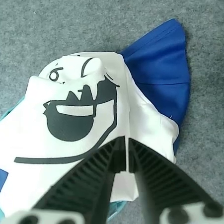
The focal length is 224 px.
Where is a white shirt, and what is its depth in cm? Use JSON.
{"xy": [80, 115], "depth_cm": 18.8}
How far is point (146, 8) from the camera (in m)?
0.294
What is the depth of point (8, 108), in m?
0.334
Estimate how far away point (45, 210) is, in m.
0.079
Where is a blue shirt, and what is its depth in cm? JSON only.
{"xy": [161, 70], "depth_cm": 27.2}
